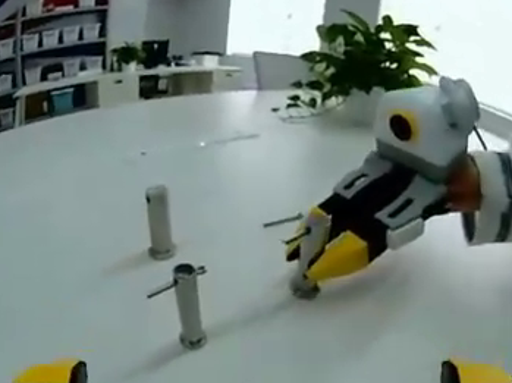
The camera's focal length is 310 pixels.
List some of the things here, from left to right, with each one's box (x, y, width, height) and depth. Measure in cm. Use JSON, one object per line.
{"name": "white storage bin", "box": [22, 32, 18, 21], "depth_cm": 319.1}
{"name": "white storage bin", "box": [62, 25, 19, 19], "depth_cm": 353.2}
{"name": "green potted plant", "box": [111, 43, 34, 29], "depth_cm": 271.9}
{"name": "white office chair", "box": [252, 51, 59, 40], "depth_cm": 138.4}
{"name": "green potted plant", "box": [286, 10, 151, 115], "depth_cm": 77.5}

